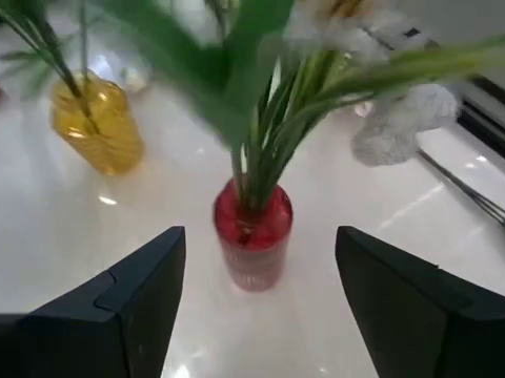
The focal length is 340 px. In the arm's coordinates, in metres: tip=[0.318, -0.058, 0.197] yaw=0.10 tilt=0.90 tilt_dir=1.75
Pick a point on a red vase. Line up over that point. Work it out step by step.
Red vase: pixel (254, 234)
Spot straight below the gripper: (275, 334)
Offset right in the picture: about -0.009 m
Offset up in the picture: about 0.037 m
Picture right, in the arm's axes = (cos(yaw), sin(yaw)) = (cos(0.10), sin(0.10)) = (0.995, 0.100)
Picture up, in the arm's axes = (-sin(yaw), cos(yaw)) = (-0.100, 0.995)
Move = offset right * picture right + offset up * picture up = -0.009 * (0.995, 0.100) + 0.037 * (-0.100, 0.995) = (-0.013, 0.036) m
Goal = tip + move = (0.318, -0.058) + (-0.013, 0.036) = (0.305, -0.022) m
Length of the move = sqrt((-0.013)^2 + 0.036^2) = 0.038 m
Lined up before the move (within 0.02 m)? 0.038 >= 0.02, so no
